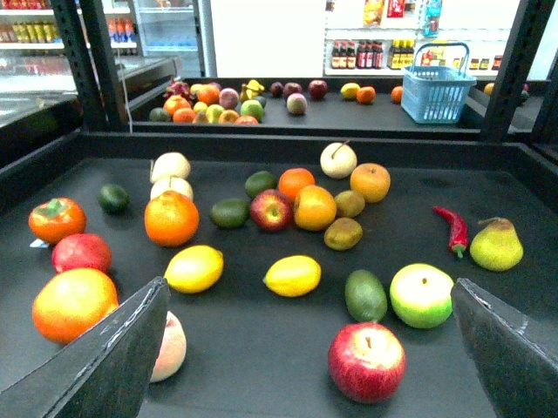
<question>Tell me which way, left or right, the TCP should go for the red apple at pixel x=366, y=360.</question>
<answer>Right.</answer>
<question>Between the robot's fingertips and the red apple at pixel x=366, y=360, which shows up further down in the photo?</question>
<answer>The red apple at pixel x=366, y=360.</answer>
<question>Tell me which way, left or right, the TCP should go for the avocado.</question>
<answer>Right.</answer>
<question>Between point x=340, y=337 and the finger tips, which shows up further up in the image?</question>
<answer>The finger tips.</answer>
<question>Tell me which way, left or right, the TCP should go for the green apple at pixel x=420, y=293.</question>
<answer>Right.</answer>
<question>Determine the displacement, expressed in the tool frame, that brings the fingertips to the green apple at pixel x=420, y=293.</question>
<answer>7.1 inches to the right, then 10.0 inches down, then 10.6 inches forward.</answer>
